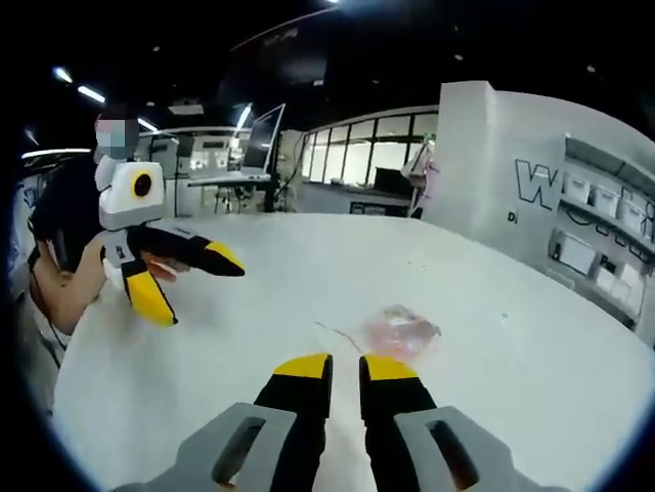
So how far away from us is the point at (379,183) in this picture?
about 386.7 cm
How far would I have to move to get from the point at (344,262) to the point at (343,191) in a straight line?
about 225.3 cm
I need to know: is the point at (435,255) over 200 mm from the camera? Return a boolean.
true
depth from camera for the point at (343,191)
about 252.1 cm
